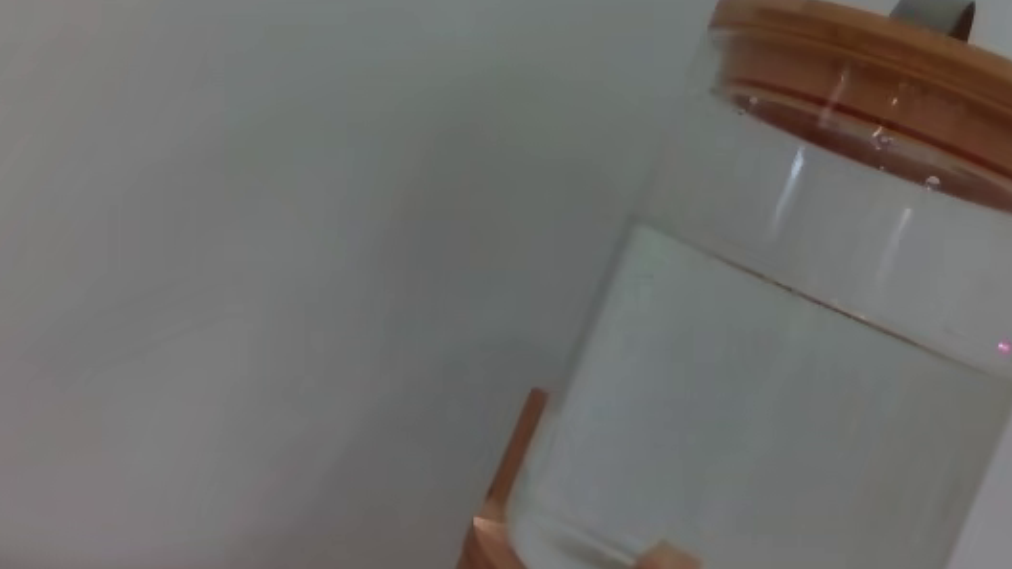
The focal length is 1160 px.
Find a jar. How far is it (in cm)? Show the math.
Pixel: (815, 386)
Endpoints: (628, 240), (1006, 417)
Apparent size = √((1006 - 628)² + (417 - 240)²) = 417 px
Physical size ≈ 13.6 cm
Depth = focal length · physical size / apparent size = 1160 · 13.6 / 417 = 37.8 cm
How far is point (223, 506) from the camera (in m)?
0.51
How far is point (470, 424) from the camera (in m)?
0.55
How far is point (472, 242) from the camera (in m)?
0.53
